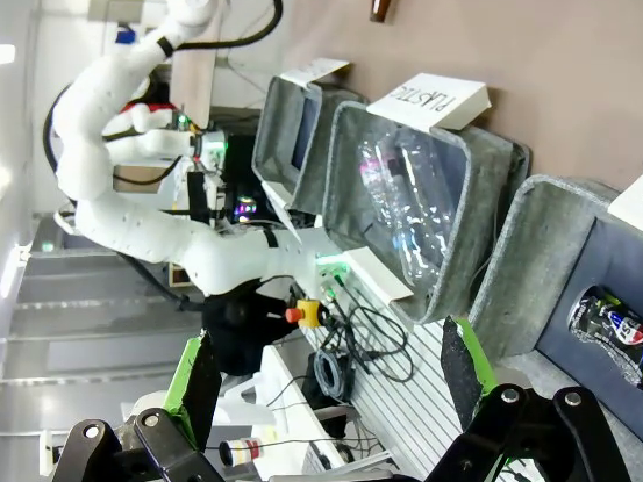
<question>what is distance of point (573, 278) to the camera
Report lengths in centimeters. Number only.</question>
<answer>33.2</answer>
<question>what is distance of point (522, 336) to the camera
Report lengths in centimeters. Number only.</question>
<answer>36.8</answer>
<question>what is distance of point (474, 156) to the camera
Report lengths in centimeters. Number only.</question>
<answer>35.5</answer>
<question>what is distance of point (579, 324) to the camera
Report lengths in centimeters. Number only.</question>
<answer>30.6</answer>
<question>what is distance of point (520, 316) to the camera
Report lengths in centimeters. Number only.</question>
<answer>35.9</answer>
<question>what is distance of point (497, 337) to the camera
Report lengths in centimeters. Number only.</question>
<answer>36.9</answer>
